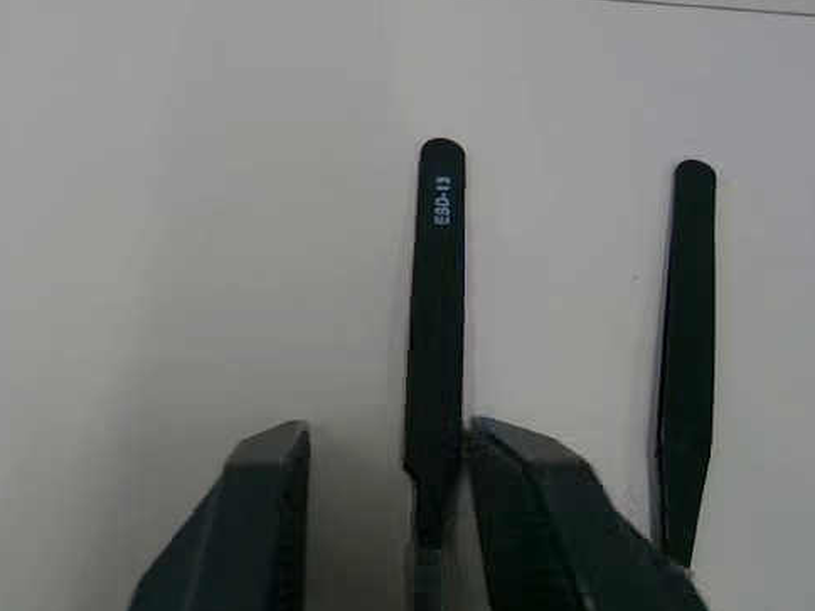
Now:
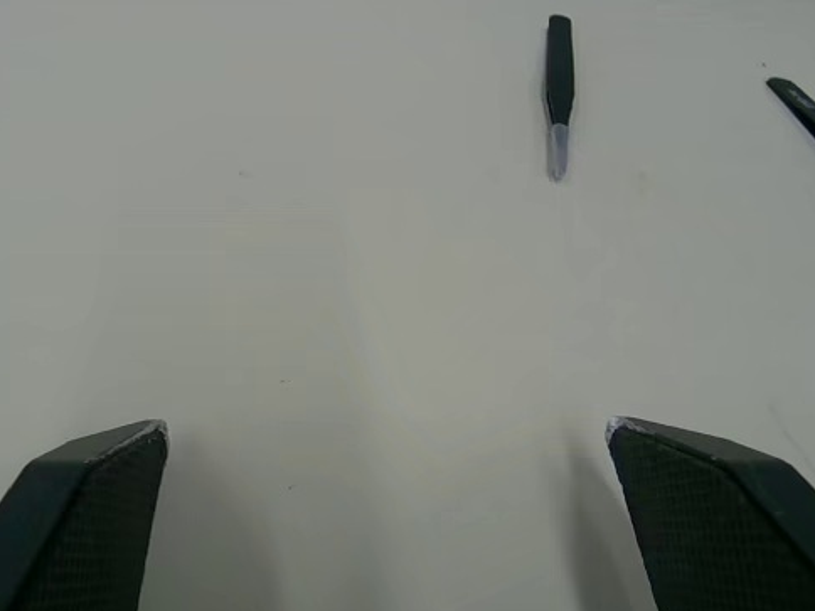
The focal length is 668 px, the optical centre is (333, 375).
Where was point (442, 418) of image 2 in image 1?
out of view
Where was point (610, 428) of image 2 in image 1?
on the gripper
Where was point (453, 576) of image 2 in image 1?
out of view
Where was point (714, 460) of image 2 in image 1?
on the gripper
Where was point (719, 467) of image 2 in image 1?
on the gripper
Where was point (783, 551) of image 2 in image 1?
on the gripper
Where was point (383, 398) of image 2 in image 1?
out of view
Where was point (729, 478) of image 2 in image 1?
on the gripper
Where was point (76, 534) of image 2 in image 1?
on the gripper
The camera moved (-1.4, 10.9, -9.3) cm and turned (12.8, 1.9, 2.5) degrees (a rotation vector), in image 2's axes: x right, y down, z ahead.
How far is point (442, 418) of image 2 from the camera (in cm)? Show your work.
Same point in image 1: out of view, so can't triangulate
Depth by eye: about 12.4 cm
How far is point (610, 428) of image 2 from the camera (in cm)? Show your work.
Same point in image 1: it moves with the camera, so can't triangulate
Depth by eye: about 10.6 cm
